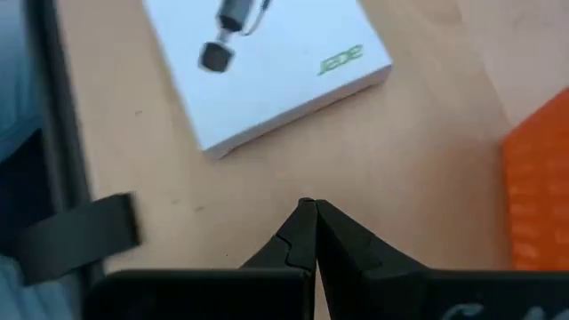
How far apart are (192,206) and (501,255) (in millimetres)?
133

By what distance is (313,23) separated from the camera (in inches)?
4.81

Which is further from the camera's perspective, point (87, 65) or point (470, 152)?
point (87, 65)

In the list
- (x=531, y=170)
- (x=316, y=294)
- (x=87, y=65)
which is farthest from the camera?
(x=87, y=65)

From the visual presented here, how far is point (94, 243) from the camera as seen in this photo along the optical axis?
12.5 cm

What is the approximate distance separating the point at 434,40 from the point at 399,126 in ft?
0.147

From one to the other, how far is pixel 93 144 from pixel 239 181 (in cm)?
7.6

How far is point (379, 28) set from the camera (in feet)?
0.445

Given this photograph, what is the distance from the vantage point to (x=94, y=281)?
127 millimetres

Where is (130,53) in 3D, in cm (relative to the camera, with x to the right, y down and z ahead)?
(-7.9, -5.5, 14.5)

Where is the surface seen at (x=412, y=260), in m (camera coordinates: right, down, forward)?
(0.027, 0.021, 0.061)

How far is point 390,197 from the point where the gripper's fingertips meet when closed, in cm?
3.8

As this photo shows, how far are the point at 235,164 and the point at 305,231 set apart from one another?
6.5 centimetres

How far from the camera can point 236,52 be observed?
4.81 inches

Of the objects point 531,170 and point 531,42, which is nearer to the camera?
point 531,170

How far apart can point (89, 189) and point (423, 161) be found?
15.6 centimetres

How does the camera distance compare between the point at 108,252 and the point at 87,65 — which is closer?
the point at 108,252

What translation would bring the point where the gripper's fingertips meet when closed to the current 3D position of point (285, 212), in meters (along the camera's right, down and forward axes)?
(-0.010, 0.004, 0.018)

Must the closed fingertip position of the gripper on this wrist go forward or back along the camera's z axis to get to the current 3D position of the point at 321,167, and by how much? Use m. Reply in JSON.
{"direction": "forward", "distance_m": 0.019}

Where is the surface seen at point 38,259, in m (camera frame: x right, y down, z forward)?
(-0.110, 0.044, 0.127)

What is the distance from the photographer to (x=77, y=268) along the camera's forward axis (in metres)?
0.126

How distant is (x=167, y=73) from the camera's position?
14.2cm

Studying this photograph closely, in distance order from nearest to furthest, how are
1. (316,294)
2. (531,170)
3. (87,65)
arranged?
(531,170), (316,294), (87,65)

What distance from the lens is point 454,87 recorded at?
12.9cm

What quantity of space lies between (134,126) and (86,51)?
0.051 meters

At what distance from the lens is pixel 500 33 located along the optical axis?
0.130 m

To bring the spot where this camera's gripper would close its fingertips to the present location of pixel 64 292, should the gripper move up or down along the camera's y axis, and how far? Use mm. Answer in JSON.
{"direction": "down", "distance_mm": 41}
